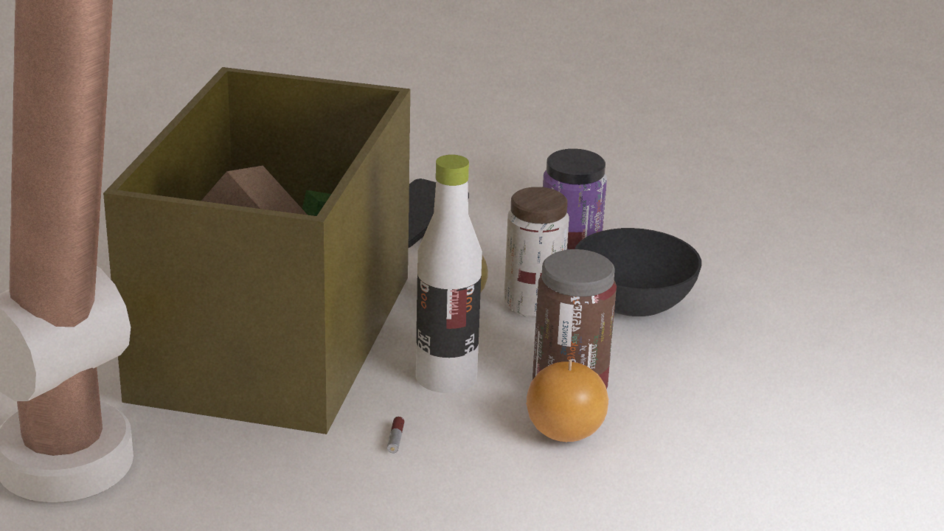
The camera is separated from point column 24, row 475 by 137 cm.
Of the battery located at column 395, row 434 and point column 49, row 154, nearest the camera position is point column 49, row 154.
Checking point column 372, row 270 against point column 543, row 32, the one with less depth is point column 372, row 270.
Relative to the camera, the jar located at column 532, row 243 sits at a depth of 163 cm.
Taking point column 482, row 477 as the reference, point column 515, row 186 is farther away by 51 cm.
